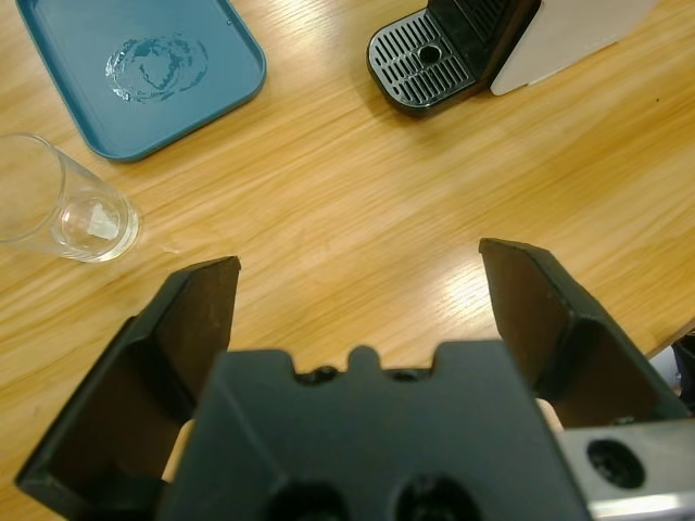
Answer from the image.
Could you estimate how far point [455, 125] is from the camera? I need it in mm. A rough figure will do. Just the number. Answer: 300
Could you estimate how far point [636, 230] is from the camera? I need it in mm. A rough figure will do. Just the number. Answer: 298
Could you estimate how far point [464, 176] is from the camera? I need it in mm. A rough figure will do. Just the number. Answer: 295
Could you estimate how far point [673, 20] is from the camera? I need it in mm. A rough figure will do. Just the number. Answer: 330
